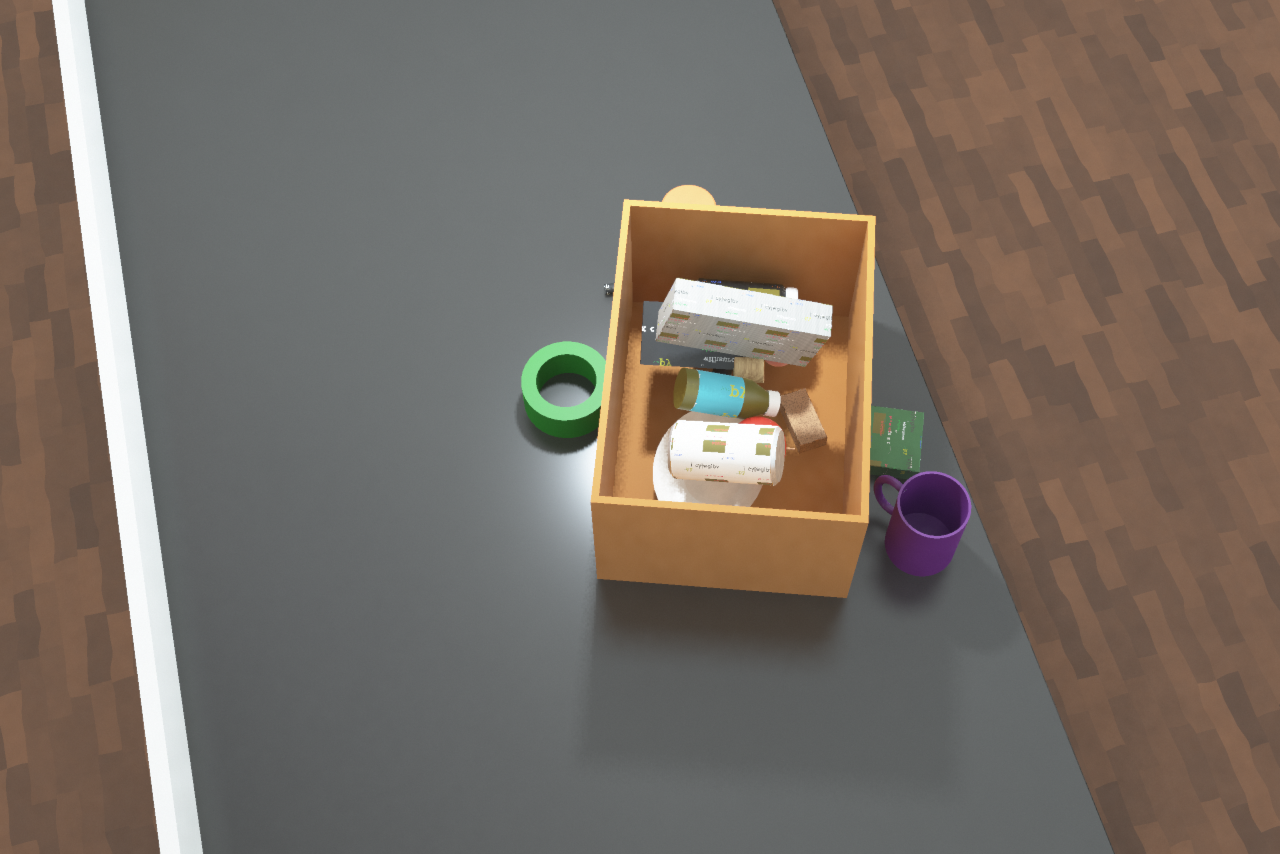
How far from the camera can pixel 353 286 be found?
2.116m

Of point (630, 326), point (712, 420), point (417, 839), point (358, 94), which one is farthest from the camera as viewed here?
point (358, 94)

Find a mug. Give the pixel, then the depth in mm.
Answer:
(928,514), 1951 mm

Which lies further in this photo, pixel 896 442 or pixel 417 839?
pixel 896 442

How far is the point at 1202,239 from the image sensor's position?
2.942 m

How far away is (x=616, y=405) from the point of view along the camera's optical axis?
1917 mm

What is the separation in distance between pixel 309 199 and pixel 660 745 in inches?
35.42

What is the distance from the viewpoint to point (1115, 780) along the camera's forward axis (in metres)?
2.480

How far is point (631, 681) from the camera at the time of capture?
1.861m

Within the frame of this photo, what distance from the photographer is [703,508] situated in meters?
1.721

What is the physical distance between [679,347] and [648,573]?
27.2 centimetres

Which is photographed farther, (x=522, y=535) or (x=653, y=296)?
(x=653, y=296)

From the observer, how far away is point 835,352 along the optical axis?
2060 millimetres

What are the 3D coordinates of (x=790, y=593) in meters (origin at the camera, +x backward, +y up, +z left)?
(-1.910, -0.199, -0.180)

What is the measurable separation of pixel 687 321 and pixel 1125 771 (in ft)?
3.887

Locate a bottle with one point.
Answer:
(723, 395)

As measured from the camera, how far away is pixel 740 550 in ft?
5.930

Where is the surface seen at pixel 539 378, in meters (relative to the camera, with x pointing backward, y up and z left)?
(-2.017, 0.061, 0.127)

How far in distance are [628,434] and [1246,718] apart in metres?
1.192
